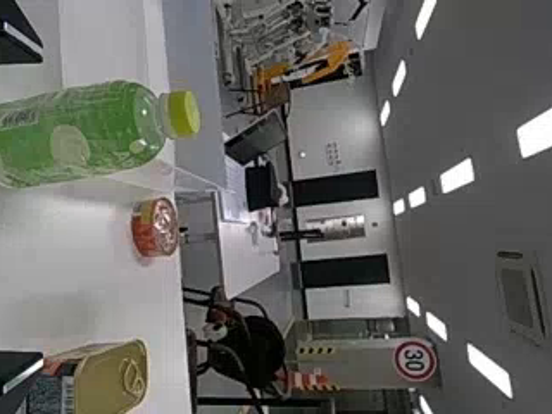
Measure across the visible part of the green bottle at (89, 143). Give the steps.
True size ≈ 5.9 cm
Endpoints: (81, 88), (95, 175)
Apparent size = √((95 − 81)² + (175 − 88)²) = 88 px
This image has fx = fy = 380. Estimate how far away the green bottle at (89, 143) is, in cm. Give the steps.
Distance = focal length × true size ÷ apparent size = 380 × 5.9 ÷ 88 = 25.5 cm
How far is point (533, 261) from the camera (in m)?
3.281
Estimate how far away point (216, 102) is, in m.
0.608
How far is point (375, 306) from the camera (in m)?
7.931
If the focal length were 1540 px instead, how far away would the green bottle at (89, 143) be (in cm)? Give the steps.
Distance = focal length × true size ÷ apparent size = 1540 × 5.9 ÷ 88 = 103.2 cm
